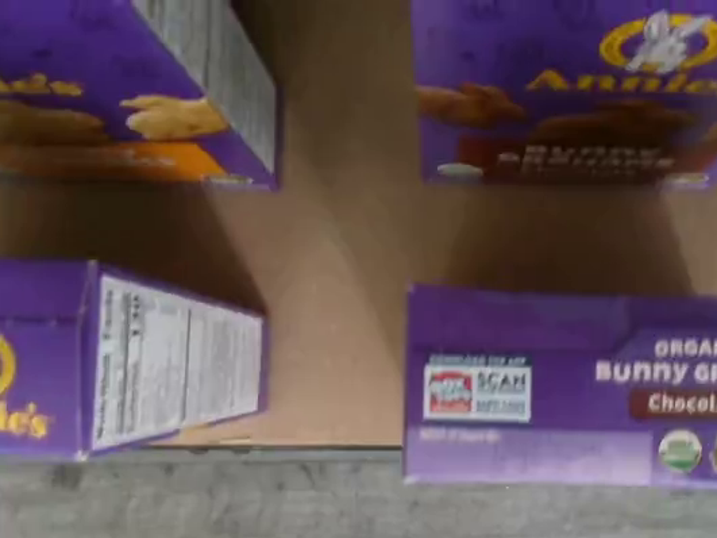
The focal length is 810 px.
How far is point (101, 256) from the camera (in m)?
0.385
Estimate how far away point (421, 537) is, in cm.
45.6
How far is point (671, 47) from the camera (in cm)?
22.7
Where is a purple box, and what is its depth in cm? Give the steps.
Position in the image: (115, 361)
Edges: (130, 445), (133, 276)
Size in the image = sqrt((133 - 130)**2 + (445 - 276)**2) = 169 px
Physical size ~ 4.4 cm
Distance = focal length * physical size / size in the image = 810 * 4.4 / 169 = 21.1 cm
